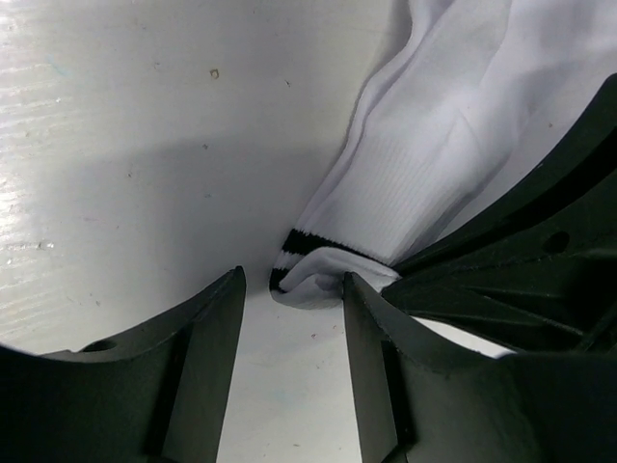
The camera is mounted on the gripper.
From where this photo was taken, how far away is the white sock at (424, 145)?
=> 15.9 cm
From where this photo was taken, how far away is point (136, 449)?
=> 6.6 cm
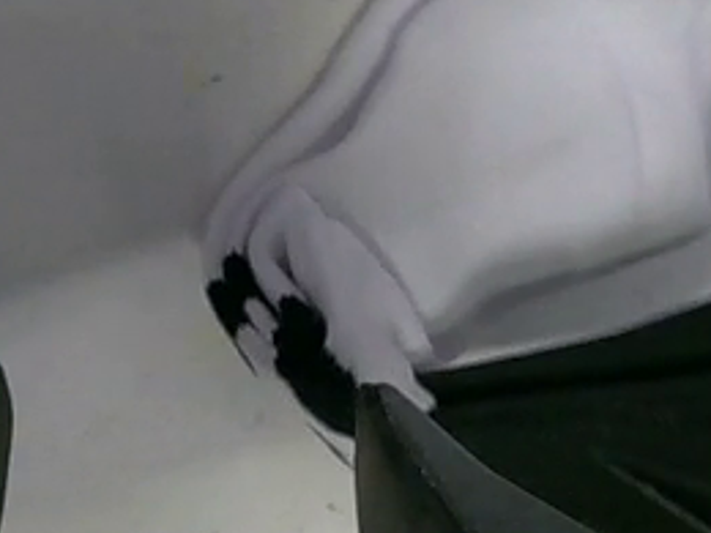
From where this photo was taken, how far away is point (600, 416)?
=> 18.7 cm
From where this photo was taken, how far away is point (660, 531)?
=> 19.4 cm
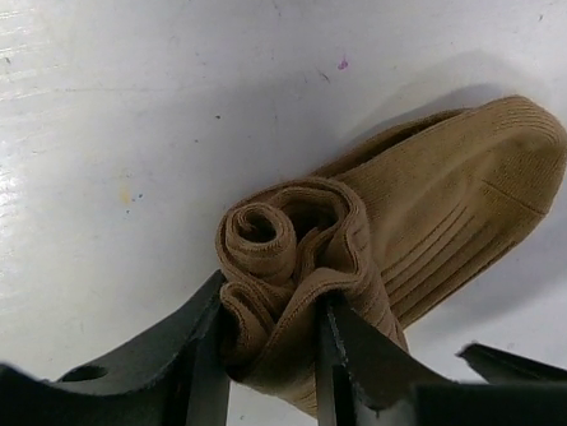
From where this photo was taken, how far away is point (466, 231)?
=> 17.8 cm
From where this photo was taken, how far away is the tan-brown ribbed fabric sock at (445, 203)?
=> 16.9 cm
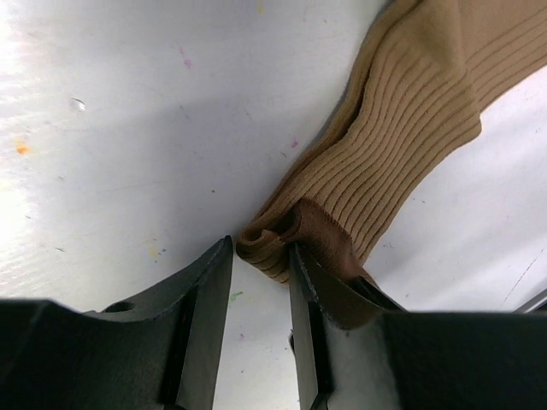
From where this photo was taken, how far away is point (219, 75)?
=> 11.9 cm
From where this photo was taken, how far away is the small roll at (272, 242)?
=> 14.7 cm
